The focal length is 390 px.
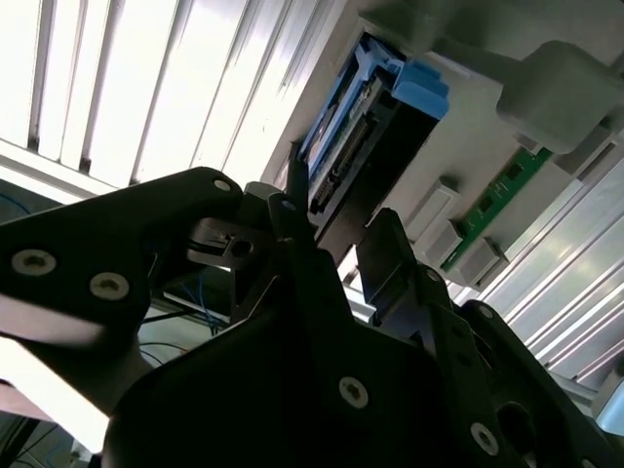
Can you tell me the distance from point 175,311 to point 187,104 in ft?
3.908

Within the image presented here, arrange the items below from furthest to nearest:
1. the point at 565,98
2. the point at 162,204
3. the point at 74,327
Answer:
the point at 565,98
the point at 162,204
the point at 74,327

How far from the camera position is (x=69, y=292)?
2.52 inches

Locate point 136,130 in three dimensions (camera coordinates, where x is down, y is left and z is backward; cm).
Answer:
(-7.6, 13.1, -28.7)

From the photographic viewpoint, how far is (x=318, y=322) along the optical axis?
0.250ft

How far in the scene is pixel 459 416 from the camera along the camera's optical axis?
2.68 inches

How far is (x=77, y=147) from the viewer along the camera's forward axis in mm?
296

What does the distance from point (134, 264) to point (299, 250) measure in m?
0.039

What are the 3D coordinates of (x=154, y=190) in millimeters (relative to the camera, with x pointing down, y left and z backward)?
(-10, 39, -96)

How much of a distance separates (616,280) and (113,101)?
440 mm

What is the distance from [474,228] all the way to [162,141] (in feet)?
0.798

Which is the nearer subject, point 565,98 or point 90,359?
point 90,359

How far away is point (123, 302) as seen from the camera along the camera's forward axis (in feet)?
0.217

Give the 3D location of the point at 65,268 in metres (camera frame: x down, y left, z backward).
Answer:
(0.006, 0.043, -0.067)

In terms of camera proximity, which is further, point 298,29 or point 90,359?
point 298,29

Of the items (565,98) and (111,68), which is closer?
(565,98)

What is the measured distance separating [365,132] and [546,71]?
6.0 centimetres

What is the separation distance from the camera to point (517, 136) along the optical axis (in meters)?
0.266

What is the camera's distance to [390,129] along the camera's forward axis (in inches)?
4.82

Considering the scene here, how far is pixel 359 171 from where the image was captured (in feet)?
0.432

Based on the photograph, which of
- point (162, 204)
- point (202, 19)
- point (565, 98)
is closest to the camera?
point (162, 204)

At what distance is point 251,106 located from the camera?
275 millimetres

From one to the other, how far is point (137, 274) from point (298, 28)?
224mm
